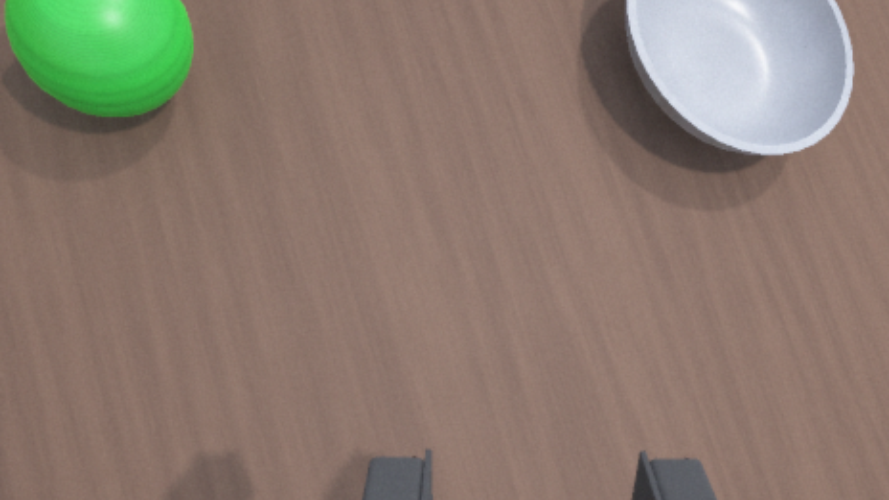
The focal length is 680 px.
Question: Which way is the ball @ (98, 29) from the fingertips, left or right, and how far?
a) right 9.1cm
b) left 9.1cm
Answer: b

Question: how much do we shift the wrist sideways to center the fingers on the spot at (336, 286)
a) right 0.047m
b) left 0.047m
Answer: b

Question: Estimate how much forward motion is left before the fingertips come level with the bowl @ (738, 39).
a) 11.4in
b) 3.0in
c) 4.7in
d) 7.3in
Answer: d

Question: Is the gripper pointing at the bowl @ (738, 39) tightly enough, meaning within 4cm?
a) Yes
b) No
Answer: b

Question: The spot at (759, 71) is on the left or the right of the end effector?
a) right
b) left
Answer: a

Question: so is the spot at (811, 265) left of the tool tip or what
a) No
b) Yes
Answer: a

